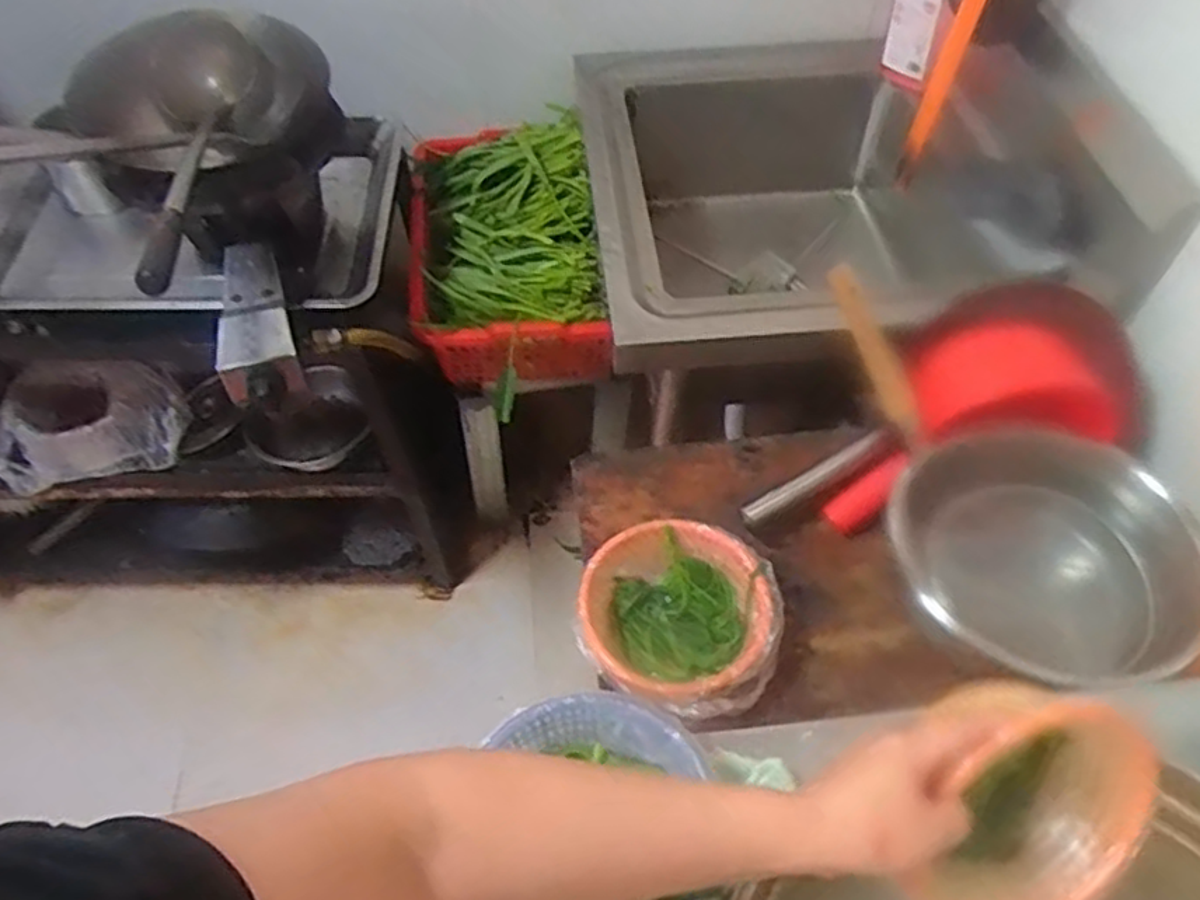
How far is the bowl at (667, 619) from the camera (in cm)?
83.6
